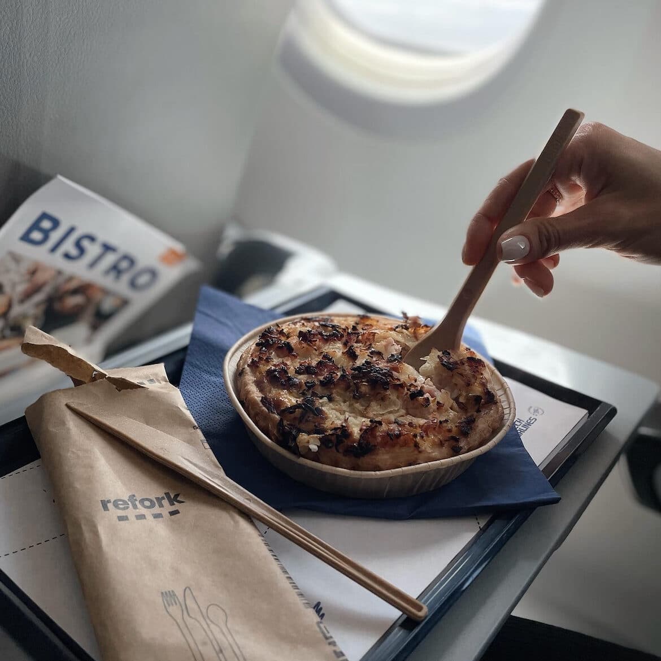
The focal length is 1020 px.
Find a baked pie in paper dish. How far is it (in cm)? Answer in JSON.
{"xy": [364, 395], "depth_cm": 46.9}
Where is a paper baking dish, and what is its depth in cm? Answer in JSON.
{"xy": [360, 478], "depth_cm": 43.7}
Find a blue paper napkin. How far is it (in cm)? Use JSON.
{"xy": [280, 490], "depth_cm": 45.2}
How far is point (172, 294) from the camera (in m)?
0.680
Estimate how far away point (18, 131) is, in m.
0.499
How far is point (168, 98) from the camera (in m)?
0.584
